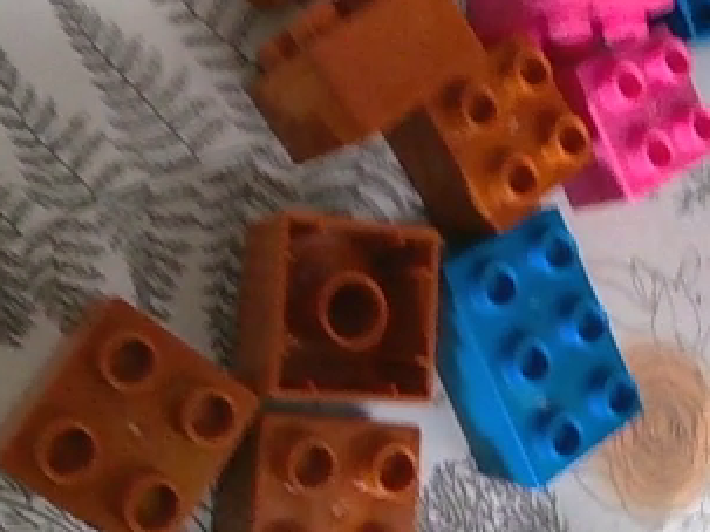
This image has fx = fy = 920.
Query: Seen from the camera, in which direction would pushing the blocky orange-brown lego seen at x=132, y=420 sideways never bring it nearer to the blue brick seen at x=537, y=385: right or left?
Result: left
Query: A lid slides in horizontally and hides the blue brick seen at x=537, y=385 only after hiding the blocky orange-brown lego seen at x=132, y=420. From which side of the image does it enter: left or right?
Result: left
